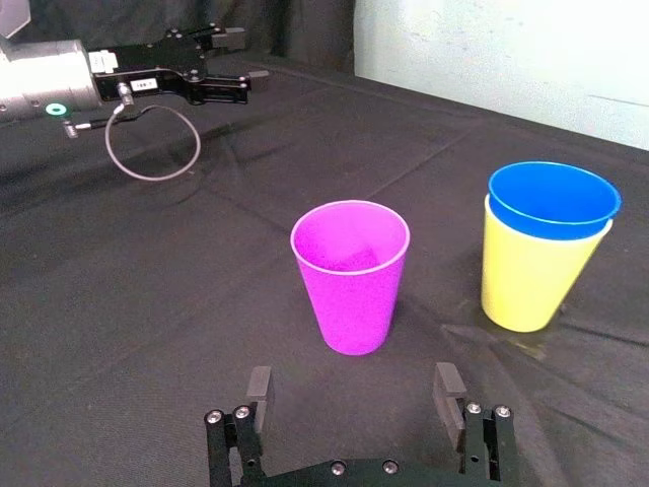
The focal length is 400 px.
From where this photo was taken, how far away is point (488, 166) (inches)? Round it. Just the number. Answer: 16
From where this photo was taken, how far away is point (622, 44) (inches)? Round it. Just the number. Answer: 24
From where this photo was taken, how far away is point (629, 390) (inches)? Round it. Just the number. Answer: 9
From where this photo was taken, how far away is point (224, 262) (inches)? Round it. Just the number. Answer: 13
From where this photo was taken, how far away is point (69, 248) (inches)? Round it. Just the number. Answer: 14
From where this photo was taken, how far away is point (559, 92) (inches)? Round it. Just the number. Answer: 27
